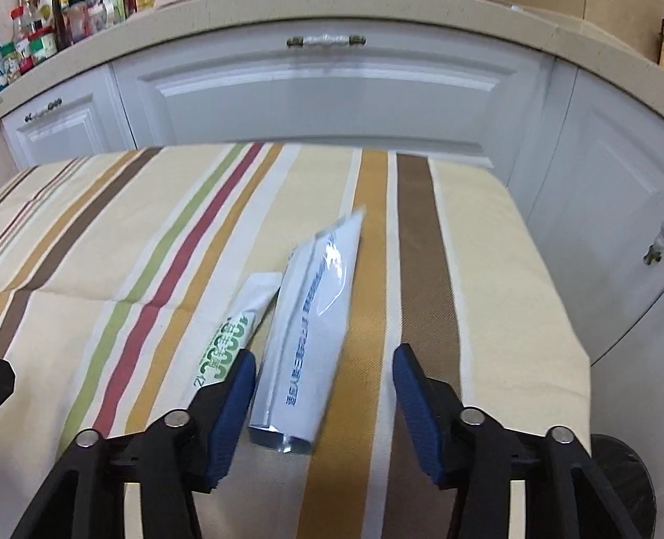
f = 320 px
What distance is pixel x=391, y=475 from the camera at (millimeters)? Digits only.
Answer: 106
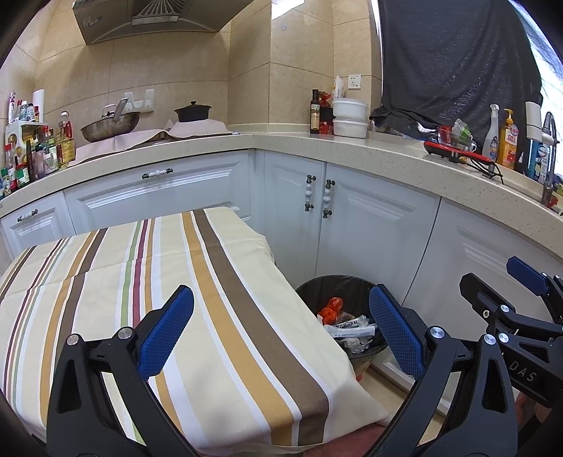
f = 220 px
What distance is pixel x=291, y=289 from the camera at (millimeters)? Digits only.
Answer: 294
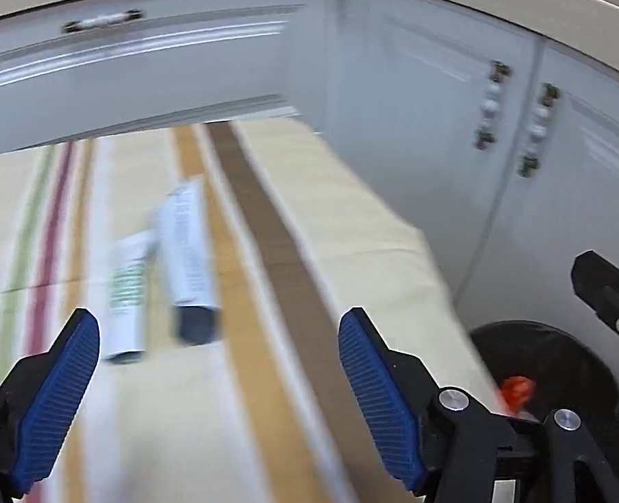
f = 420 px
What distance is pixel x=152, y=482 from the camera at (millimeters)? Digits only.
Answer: 150
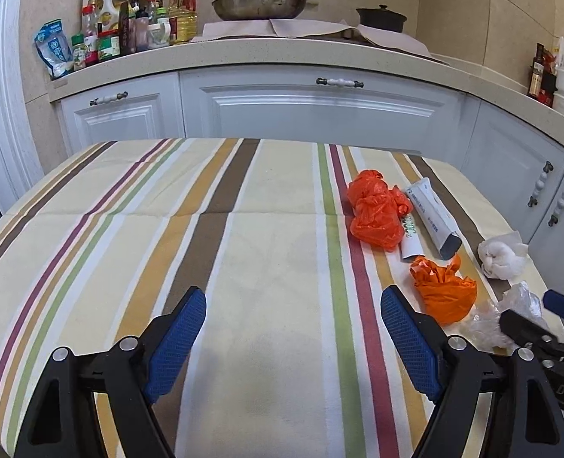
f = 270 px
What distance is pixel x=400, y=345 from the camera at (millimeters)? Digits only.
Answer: 83
